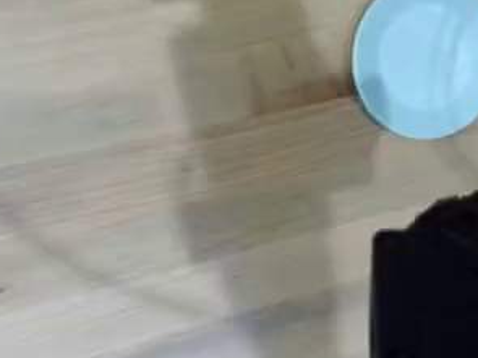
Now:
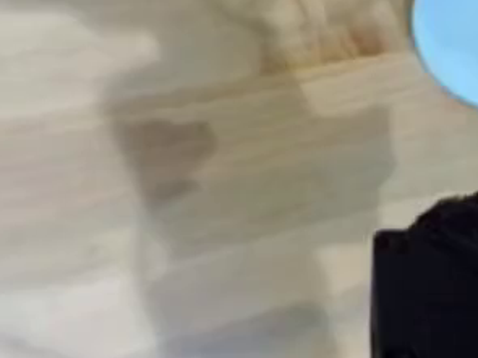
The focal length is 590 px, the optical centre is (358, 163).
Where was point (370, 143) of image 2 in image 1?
[349, 167]
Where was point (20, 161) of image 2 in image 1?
[65, 188]
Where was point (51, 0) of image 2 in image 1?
[87, 64]
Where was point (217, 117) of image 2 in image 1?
[220, 150]
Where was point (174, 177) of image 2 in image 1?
[186, 198]
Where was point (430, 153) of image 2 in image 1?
[401, 174]
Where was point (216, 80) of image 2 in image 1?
[218, 120]
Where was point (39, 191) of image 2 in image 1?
[80, 212]
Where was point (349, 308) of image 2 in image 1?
[333, 304]
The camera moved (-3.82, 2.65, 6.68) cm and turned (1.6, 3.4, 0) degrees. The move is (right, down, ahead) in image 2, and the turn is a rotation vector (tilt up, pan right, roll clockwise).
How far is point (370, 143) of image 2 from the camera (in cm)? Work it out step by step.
Same point in image 1: (349, 167)
Lens distortion: small
Without the rotation = (349, 167) rotated by (-1.6, -3.4, 0) degrees = (314, 184)
Shift in x = 314 − 370 = -56 px
Pixels from centre = 314 − 358 = -44 px
Depth = (focal length × move right − pixels from centre × move ahead) ÷ shift = (590 × (-3.82) − (-44) × 6.68) ÷ (-56) = (-2253.8 − (-293.92)) ÷ (-56) = -1959.88 ÷ (-56) = 35.0 cm
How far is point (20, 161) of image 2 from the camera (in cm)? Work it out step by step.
Same point in image 1: (65, 188)
Lens distortion: small
Without the rotation = (65, 188) rotated by (-1.6, -3.4, 0) degrees = (19, 206)
Shift in y = 206 − 161 = 45 px
Pixels from centre = 206 − 163 = 43 px
Depth = (focal length × move down − pixels from centre × move ahead) ÷ shift = (590 × 2.65 − 43 × 6.68) ÷ 45 = (1563.5 − 287.24) ÷ 45 = 1276.26 ÷ 45 = 28.4 cm
